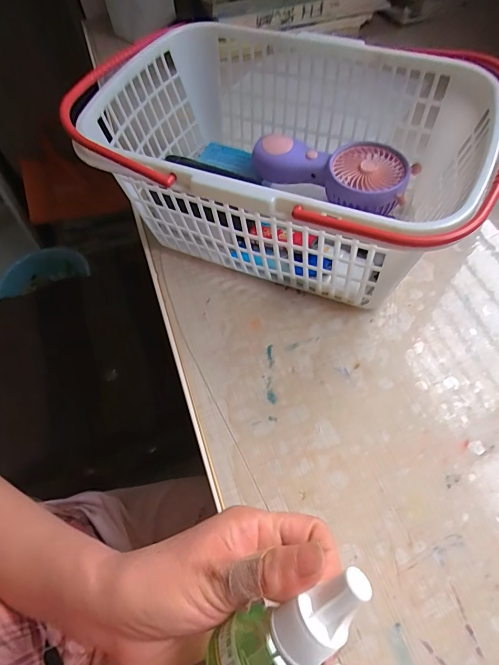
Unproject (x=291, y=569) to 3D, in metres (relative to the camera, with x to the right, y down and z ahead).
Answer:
(0.017, 0.097, 0.155)

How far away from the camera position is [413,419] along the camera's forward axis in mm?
272

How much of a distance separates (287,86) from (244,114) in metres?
0.05

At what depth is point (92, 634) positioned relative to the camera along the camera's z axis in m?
0.18

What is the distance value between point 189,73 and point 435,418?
0.35m

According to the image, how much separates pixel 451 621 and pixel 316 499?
0.10m

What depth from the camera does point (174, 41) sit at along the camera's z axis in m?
0.33

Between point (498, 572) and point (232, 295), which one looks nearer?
point (498, 572)

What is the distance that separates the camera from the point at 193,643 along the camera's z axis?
195 millimetres

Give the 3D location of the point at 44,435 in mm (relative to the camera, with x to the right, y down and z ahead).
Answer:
(-407, 206, 788)

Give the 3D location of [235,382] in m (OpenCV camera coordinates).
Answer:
(-0.010, 0.039, 0.298)

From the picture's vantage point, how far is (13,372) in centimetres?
76.6

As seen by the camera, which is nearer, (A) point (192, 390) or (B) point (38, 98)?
(A) point (192, 390)

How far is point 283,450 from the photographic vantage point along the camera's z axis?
268 millimetres

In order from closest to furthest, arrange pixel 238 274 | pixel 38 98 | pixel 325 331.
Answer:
pixel 325 331 < pixel 238 274 < pixel 38 98

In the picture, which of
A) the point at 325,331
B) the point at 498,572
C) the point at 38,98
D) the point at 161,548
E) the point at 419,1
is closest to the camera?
the point at 161,548

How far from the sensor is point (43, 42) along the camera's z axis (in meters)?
0.84

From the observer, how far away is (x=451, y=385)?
0.925 feet

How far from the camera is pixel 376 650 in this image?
20.9cm

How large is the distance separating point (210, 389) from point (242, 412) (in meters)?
0.03

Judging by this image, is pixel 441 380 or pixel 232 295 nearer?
pixel 441 380

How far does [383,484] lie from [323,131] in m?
0.30

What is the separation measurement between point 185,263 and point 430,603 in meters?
0.31
